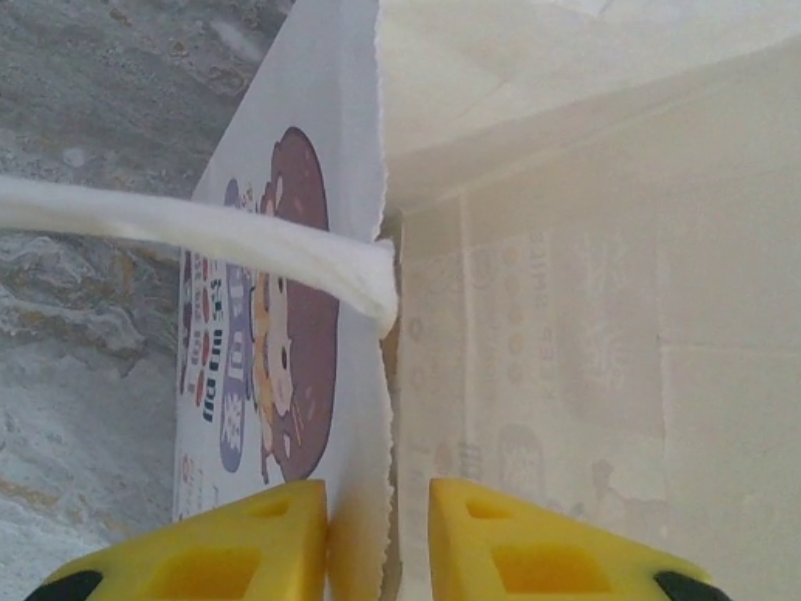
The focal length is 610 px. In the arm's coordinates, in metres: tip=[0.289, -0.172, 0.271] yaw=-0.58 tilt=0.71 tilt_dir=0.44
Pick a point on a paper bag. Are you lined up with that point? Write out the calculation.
Paper bag: pixel (620, 82)
Where the gripper would land, going straight down: (188, 417)
Error right in the picture ≈ 0.079 m
Error up in the picture ≈ 0.096 m
Picture right, in the arm's axes = (cos(yaw), sin(yaw)) = (cos(-0.58), sin(-0.58)) = (0.836, -0.548)
Picture up, in the arm's axes = (-sin(yaw), cos(yaw)) = (0.548, 0.836)
Move = error right * picture right + error up * picture up = 0.079 * (0.836, -0.548) + 0.096 * (0.548, 0.836) = (0.119, 0.037) m
Target = tip + move = (0.289, -0.172) + (0.119, 0.037) = (0.408, -0.135) m
Distance to move = sqrt(0.119^2 + 0.037^2) = 0.125 m
Lined up (within 0.02 m)? 0.125 >= 0.02, so no
